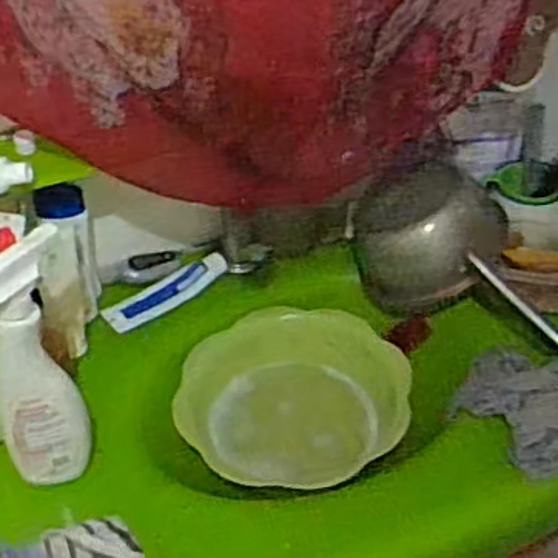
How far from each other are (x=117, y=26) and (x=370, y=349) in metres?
0.456

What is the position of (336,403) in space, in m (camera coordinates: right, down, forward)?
(0.069, 0.148, 1.027)

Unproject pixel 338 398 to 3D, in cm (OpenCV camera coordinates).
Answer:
(7.1, 14.3, 103.1)

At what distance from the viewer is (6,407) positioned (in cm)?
77.8

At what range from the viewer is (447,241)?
3.304ft

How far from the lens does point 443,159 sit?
1.150 m

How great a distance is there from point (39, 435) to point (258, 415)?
0.297 metres

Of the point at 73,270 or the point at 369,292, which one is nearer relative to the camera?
the point at 73,270

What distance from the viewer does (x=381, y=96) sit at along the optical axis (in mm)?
895

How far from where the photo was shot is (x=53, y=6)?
81.5 centimetres

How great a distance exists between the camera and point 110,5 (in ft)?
2.556

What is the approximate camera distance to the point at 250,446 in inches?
39.32

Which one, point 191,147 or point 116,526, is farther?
point 191,147

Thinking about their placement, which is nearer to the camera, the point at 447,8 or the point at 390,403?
the point at 447,8

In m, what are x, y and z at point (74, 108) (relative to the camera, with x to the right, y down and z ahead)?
(-0.200, -0.166, 0.864)

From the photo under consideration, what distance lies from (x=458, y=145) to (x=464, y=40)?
0.943 ft

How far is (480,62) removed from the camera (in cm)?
88.4

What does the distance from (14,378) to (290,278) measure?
1.624 ft

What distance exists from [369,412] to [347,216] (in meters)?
0.253

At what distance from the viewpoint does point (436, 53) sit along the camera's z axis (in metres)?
0.877

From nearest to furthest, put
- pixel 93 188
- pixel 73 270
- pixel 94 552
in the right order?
pixel 94 552 → pixel 73 270 → pixel 93 188

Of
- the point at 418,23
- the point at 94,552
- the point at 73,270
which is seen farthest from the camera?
the point at 73,270
